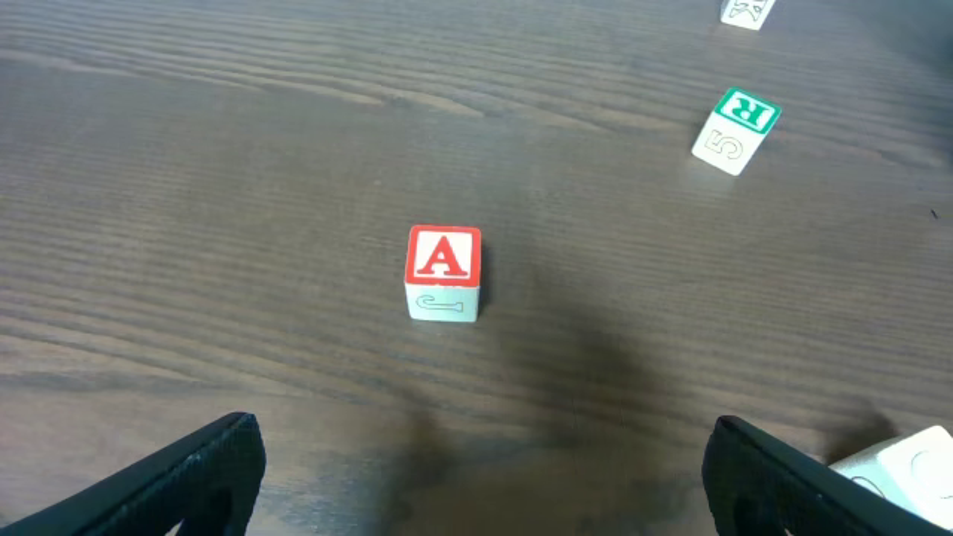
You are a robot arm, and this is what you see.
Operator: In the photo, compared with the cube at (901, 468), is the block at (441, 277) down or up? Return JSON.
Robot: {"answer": "up"}
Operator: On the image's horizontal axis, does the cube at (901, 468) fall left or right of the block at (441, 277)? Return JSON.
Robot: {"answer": "right"}
